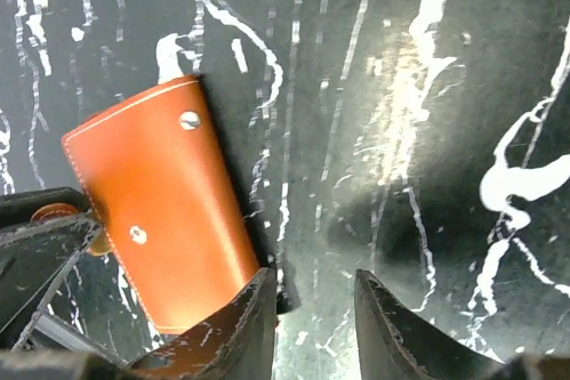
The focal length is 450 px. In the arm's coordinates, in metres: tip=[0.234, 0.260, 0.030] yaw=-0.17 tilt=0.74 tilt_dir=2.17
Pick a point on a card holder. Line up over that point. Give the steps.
Card holder: at (146, 160)
Spot straight below the gripper: (343, 262)
Gap right in the picture ≈ -0.079 m
Gap up in the picture ≈ 0.033 m
Picture right, in the arm's axes = (cos(yaw), sin(yaw)) = (cos(-0.17), sin(-0.17)) = (0.986, -0.169)
Picture up, in the arm's axes = (-sin(yaw), cos(yaw)) = (0.169, 0.986)
Move = gap right · picture right + gap up · picture up = -0.079 · (0.986, -0.169) + 0.033 · (0.169, 0.986) = (-0.072, 0.046) m
Target = tip + move = (0.234, 0.260) + (-0.072, 0.046) = (0.162, 0.306) m
Length of the move = √((-0.072)² + 0.046²) = 0.085 m
Lined up before moving (within 0.02 m)? 0.085 ≥ 0.02, so no
